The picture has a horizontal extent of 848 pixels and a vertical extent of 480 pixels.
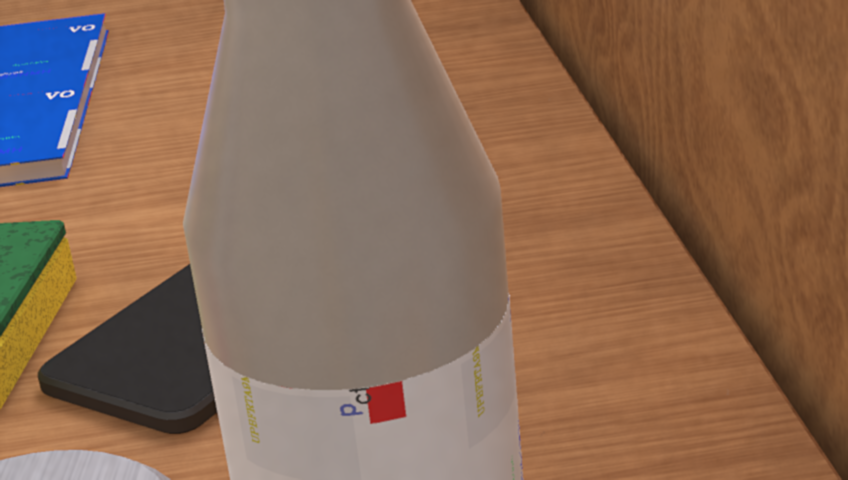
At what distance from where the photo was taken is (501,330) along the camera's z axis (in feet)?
0.901

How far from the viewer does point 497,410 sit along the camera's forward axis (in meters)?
0.278

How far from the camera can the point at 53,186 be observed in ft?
2.106

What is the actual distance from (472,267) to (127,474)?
158mm

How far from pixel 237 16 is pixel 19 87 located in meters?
0.512

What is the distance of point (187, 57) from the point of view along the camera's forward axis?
78.0 centimetres

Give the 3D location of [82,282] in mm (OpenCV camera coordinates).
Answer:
(-131, 16, 557)

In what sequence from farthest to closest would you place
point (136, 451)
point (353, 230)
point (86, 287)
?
point (86, 287), point (136, 451), point (353, 230)

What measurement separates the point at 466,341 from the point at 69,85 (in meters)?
0.505

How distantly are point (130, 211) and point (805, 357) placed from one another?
11.55 inches

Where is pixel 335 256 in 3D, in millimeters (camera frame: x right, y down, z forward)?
(-15, 3, 248)

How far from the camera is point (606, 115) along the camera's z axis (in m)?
0.679

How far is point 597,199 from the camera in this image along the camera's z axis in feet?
1.902

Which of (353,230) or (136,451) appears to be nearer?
(353,230)

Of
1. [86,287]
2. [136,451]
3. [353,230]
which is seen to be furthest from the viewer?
[86,287]

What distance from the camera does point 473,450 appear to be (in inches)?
10.81

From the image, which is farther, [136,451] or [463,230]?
[136,451]

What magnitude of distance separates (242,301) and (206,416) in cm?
21.2

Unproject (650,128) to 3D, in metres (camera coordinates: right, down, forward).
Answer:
(0.093, -0.046, 0.601)

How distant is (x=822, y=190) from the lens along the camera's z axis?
41.5 cm

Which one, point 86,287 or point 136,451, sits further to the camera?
point 86,287

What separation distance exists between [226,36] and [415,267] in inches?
2.04

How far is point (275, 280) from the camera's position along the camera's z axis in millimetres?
250
